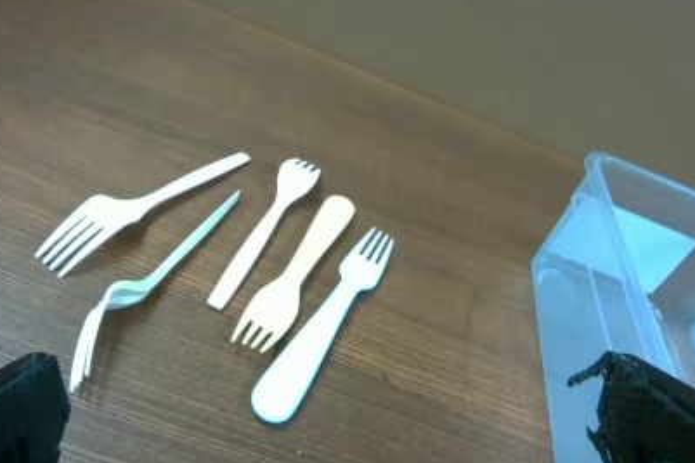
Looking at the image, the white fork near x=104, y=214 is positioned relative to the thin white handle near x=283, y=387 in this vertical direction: up.
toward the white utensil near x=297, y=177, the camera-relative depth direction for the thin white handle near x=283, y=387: farther
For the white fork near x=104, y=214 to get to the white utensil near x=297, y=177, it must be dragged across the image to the right.
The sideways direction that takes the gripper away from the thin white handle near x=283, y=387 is right.
